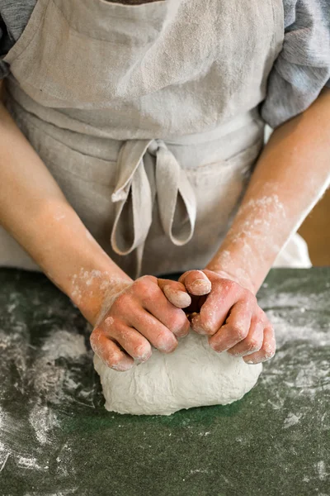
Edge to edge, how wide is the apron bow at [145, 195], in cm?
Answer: 10.1 centimeters
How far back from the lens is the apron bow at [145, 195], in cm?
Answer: 110.2 centimeters
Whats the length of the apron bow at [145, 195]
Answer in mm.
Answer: 166 millimeters
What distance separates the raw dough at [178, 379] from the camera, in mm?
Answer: 993 millimeters
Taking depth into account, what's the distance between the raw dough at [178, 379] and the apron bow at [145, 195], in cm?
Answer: 23.8 centimeters
